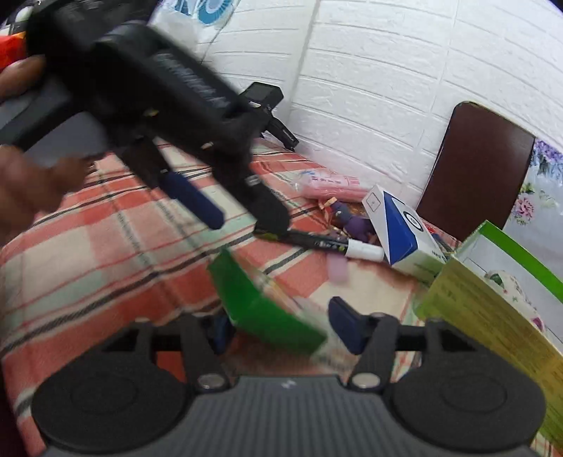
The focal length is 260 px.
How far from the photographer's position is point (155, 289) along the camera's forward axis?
17.6 cm

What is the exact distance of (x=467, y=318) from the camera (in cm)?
17.8

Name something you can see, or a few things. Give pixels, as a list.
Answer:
- green snack packet (267, 306)

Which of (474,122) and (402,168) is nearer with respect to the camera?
(474,122)

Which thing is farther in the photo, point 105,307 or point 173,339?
point 105,307

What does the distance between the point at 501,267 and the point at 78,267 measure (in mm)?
505

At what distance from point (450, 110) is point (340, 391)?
1.699ft

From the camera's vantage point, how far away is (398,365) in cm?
16.4

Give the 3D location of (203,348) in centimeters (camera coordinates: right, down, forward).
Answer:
(-2.5, 3.1, 7.0)

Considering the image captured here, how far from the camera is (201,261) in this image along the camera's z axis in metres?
0.22

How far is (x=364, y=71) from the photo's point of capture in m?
0.45

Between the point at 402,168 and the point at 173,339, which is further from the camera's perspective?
the point at 402,168

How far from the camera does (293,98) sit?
0.58 metres

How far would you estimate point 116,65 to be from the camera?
0.200 feet

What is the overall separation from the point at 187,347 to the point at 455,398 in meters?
0.07

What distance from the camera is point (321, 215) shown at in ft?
1.14

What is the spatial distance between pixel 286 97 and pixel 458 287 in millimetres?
581

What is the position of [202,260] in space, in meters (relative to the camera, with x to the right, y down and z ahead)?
(-0.075, 0.015, 0.218)
